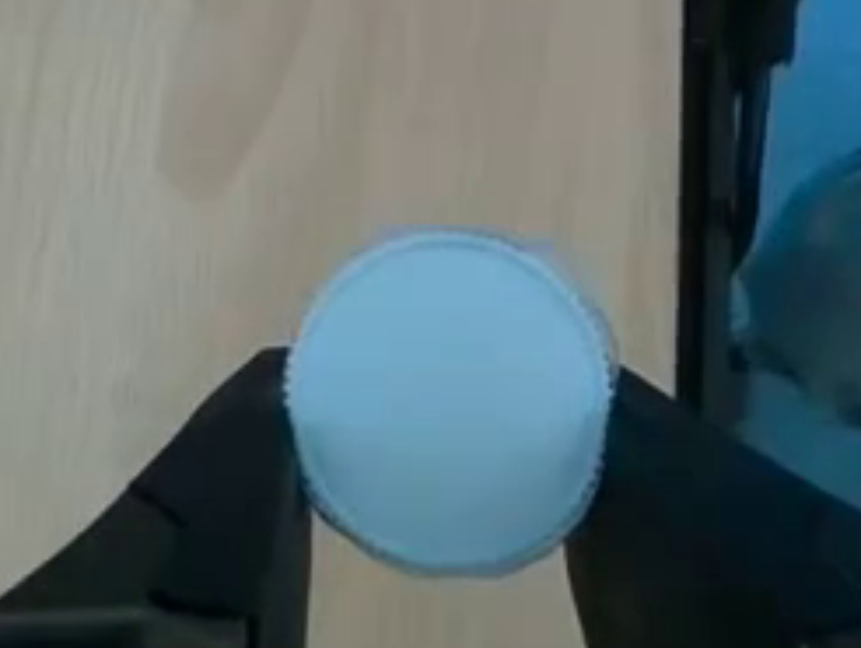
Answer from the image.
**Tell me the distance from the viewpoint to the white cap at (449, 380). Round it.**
0.09 metres

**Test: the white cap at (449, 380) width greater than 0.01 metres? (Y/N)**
Y

